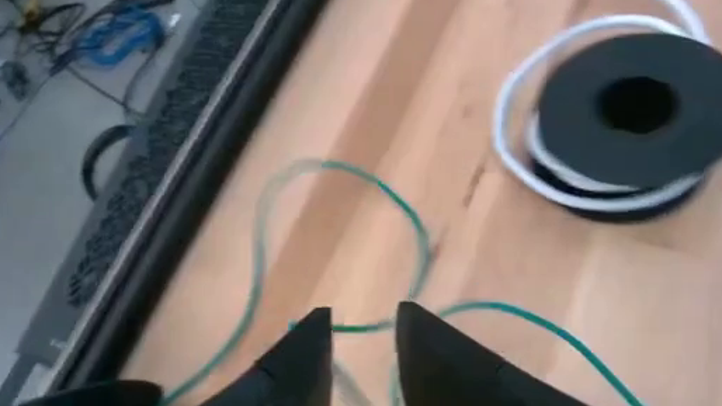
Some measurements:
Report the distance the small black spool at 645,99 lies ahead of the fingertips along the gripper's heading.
8.4 centimetres from the fingertips.
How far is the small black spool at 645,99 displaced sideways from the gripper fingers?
Just about 11.1 centimetres right.
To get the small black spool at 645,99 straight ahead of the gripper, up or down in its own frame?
Go up.
